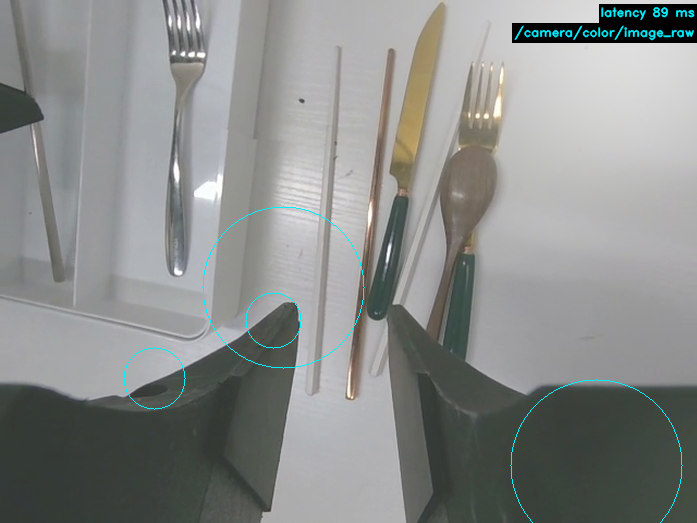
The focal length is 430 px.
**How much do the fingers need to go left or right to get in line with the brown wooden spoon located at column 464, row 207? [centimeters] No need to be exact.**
Measured left/right from the fingertips, the brown wooden spoon located at column 464, row 207 sits 7 cm right.

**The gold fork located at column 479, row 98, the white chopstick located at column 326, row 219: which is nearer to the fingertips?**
Of the white chopstick located at column 326, row 219 and the gold fork located at column 479, row 98, the fingertips are closer to the white chopstick.

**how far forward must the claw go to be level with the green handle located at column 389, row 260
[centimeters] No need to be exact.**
Depth-wise, along the approach, the green handle located at column 389, row 260 lies in front of the fingers by 9 cm.

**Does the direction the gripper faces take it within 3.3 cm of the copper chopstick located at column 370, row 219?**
No

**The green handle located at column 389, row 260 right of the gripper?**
Yes

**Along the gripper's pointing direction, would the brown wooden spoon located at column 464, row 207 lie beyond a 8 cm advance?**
Yes

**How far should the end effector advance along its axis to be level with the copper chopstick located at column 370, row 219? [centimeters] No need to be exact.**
Measured along the approach axis, the fingertips are short of the copper chopstick located at column 370, row 219 by 12 cm.

